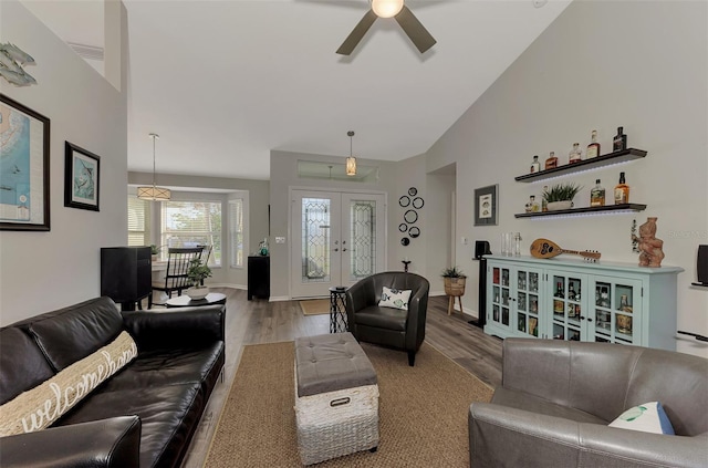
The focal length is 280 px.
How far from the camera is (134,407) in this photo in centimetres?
130

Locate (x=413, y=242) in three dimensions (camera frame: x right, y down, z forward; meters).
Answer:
(1.18, 0.18, 5.67)

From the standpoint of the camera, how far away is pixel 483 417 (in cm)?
97

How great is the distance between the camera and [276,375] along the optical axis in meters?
2.44

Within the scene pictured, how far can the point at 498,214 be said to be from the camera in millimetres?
3873

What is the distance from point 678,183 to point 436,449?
2.68m

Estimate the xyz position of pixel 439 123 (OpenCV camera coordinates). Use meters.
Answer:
(1.41, -1.81, 4.67)

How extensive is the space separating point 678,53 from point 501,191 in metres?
1.90

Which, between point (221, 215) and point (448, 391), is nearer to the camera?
point (448, 391)

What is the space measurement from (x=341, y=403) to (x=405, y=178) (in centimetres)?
483

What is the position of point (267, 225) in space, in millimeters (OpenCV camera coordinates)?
(-2015, -205, 6605)

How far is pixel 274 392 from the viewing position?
2193 millimetres

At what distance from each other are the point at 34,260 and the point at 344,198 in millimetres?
4304

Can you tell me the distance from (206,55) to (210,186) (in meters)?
3.70

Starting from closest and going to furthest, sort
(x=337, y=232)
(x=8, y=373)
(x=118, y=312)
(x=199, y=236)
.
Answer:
(x=8, y=373) → (x=118, y=312) → (x=337, y=232) → (x=199, y=236)

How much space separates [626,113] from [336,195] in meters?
4.03

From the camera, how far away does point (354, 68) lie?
3.44 m

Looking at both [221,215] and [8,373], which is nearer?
[8,373]

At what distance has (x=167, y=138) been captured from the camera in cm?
443

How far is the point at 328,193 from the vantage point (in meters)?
5.39

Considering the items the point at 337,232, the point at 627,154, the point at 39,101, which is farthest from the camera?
the point at 337,232

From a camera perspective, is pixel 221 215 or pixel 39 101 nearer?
pixel 39 101

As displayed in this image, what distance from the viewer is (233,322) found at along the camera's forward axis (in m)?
3.90
